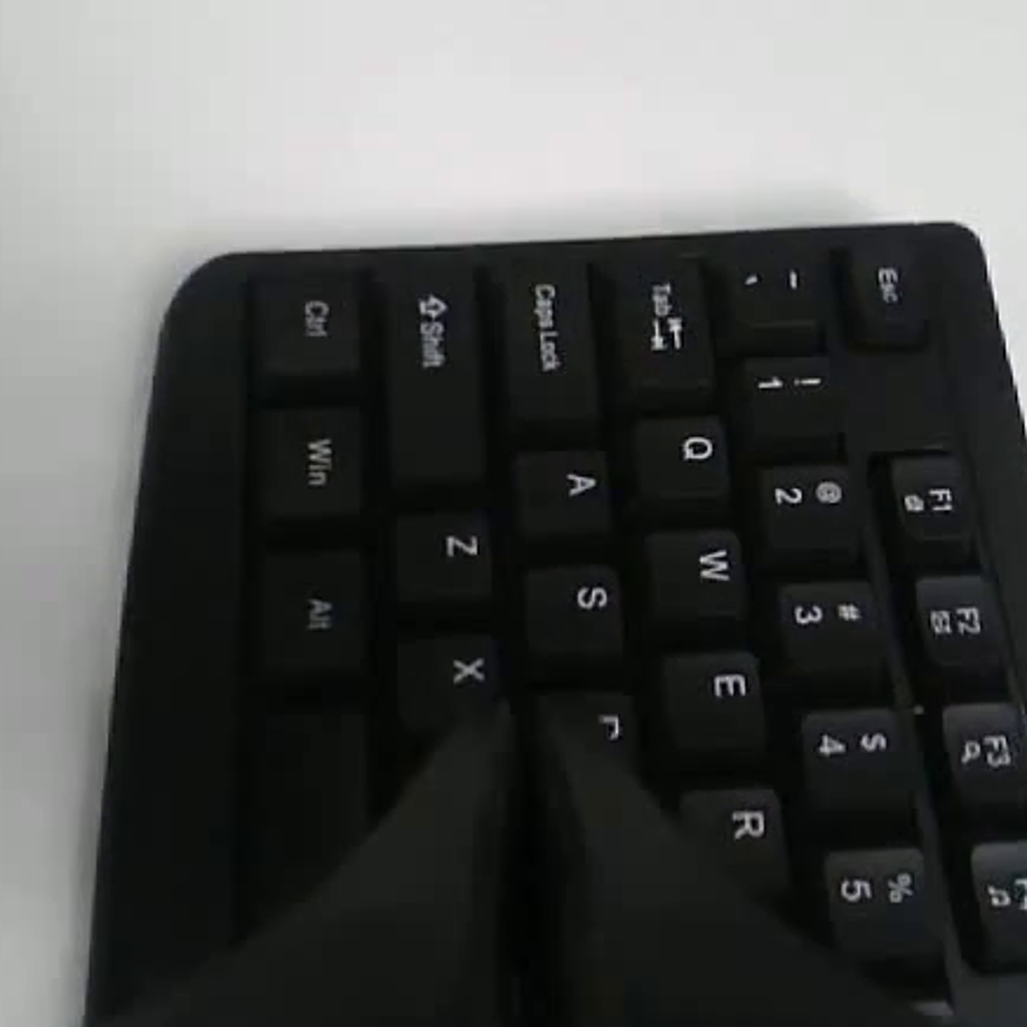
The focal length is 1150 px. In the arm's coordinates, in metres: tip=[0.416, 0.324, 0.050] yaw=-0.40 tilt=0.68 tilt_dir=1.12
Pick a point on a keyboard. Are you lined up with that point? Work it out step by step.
Keyboard: at (689, 494)
Going straight down, the gripper lands at: (490, 862)
Error right in the picture: about 0.028 m
Error up in the picture: about 0.054 m
Picture right, in the arm's axes = (cos(yaw), sin(yaw)) = (cos(-0.40), sin(-0.40)) = (0.921, -0.389)
Picture up, in the arm's axes = (-sin(yaw), cos(yaw)) = (0.389, 0.921)
Move = error right * picture right + error up * picture up = 0.028 * (0.921, -0.389) + 0.054 * (0.389, 0.921) = (0.047, 0.039) m
New position = tip + move = (0.416, 0.324) + (0.047, 0.039) = (0.463, 0.363) m
Length of the move = sqrt(0.047^2 + 0.039^2) = 0.061 m
Lined up (within 0.02 m)? 0.061 >= 0.02, so no
